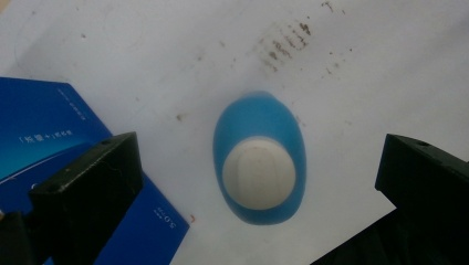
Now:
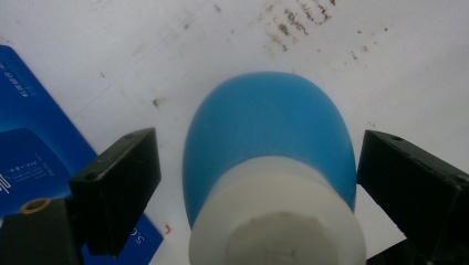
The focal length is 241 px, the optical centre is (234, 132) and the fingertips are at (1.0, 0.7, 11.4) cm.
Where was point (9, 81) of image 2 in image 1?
[72, 108]
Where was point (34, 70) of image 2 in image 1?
[86, 99]
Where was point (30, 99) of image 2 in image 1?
[86, 121]
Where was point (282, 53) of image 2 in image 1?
[273, 73]
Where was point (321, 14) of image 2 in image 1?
[300, 42]
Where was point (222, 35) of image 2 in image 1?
[227, 63]
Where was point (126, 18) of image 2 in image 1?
[154, 55]
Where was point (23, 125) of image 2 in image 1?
[86, 140]
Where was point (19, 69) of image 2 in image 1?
[76, 99]
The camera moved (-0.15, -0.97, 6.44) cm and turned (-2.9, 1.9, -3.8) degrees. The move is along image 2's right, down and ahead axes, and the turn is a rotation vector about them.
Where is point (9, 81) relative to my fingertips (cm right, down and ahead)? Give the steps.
Same point in image 1: (72, 108)
Lens distortion: small
With the camera's turn undone = (72, 108) rotated by (2.9, -1.9, 3.8) degrees = (61, 84)
Shift in x = 61 - 9 = 52 px
Pixels from centre = 61 - 234 = -173 px
Depth = (focal length × move right - pixels from centre × move ahead) / shift = (241 × (-0.15) - (-173) × 6.44) / 52 = (-36.15 - (-1114.12)) / 52 = 1077.97 / 52 = 20.7 cm
Right of the camera ≈ -19.6 cm
Down from the camera ≈ -4.5 cm
Offset = (right, down, depth) - fingertips = (-19.6, -4.5, 20.7) - (1.0, 0.7, 11.4) = (-20.6, -5.2, 9.3) cm
If I closed now, would that point be between the fingertips? no
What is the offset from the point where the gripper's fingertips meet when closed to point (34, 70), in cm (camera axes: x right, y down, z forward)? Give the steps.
Same point in image 1: (86, 99)
Lens distortion: small
With the camera's turn undone = (86, 99) rotated by (2.9, -1.9, 3.8) degrees = (76, 75)
Shift in x = 76 - 34 = 42 px
Pixels from centre = 76 - 234 = -158 px
Depth = (focal length × move right - pixels from centre × move ahead) / shift = (241 × (-0.15) - (-158) × 6.44) / 42 = (-36.15 - (-1017.52)) / 42 = 981.37 / 42 = 23.4 cm
Right of the camera ≈ -19.6 cm
Down from the camera ≈ -6.2 cm
Offset = (right, down, depth) - fingertips = (-19.6, -6.2, 23.4) - (1.0, 0.7, 11.4) = (-20.6, -6.9, 12.0) cm
If I closed now, would that point be between the fingertips? no
